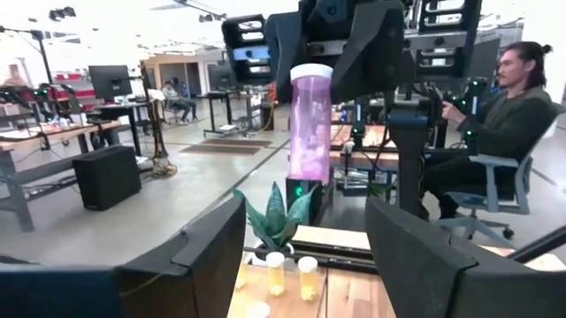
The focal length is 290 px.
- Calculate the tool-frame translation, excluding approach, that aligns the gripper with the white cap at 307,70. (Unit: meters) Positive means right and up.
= (0.001, 0.049)
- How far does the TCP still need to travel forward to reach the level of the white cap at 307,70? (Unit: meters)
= 0.060
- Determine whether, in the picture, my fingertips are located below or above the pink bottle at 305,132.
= Below
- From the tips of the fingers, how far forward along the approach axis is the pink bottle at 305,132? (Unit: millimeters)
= 45
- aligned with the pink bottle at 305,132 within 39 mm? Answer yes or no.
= Yes
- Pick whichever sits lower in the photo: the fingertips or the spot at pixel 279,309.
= The spot at pixel 279,309
